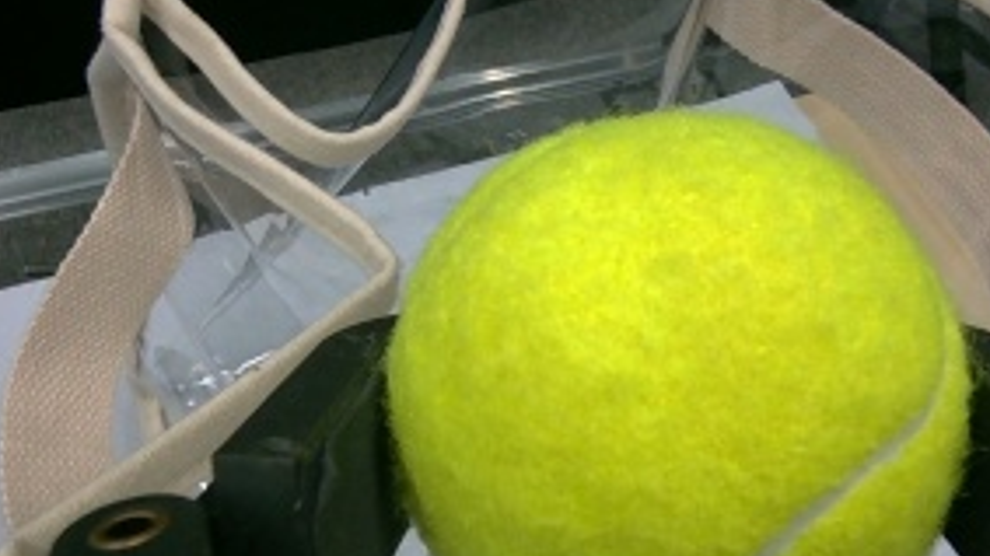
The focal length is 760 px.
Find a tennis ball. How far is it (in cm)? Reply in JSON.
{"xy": [676, 372], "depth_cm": 6.6}
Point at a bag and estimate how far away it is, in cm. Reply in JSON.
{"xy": [753, 47], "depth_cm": 23.3}
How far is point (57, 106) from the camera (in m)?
1.16
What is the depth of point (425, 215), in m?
0.38
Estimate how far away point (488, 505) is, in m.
0.07
